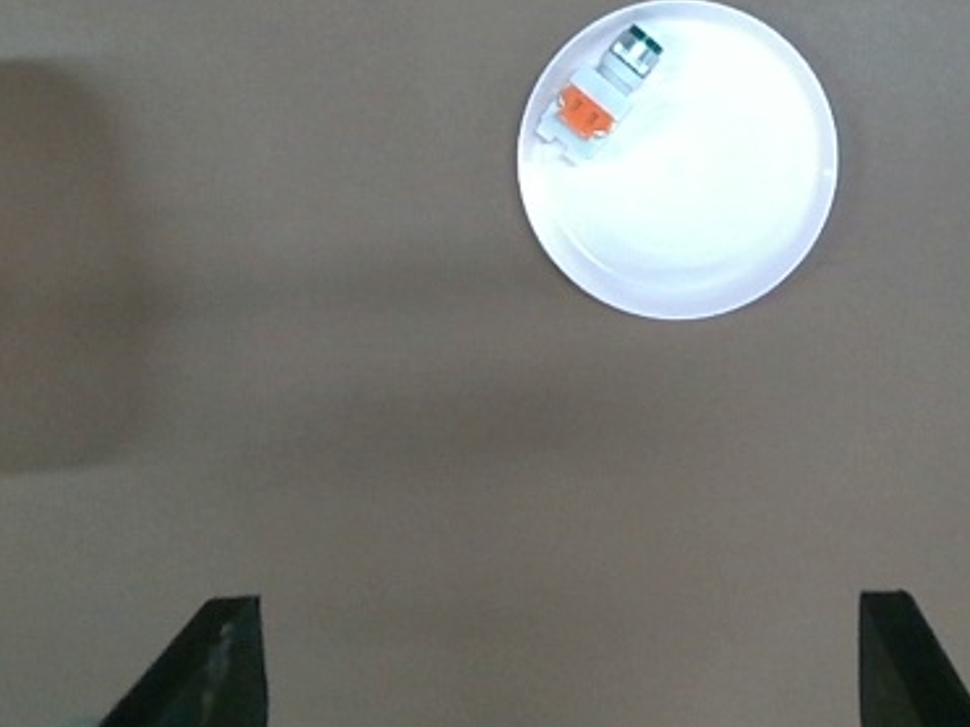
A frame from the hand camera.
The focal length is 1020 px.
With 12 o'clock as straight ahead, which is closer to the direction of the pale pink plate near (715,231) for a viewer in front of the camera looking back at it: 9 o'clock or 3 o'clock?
9 o'clock
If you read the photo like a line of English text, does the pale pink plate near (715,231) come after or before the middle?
after
